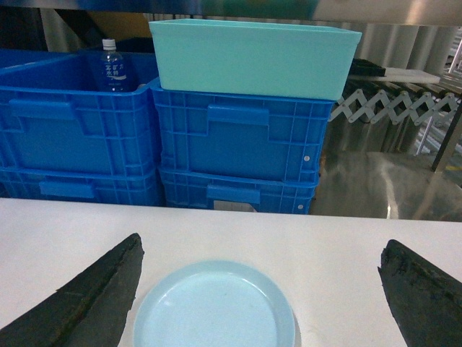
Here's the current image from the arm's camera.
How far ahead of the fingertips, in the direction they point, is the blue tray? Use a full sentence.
Ignoring sideways offset, the blue tray is ahead of the fingertips along the tool axis by 16.0 centimetres.
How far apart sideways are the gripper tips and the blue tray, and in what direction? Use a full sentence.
Lining my fingers up with the blue tray takes a sideways move of 3.6 centimetres to the left.
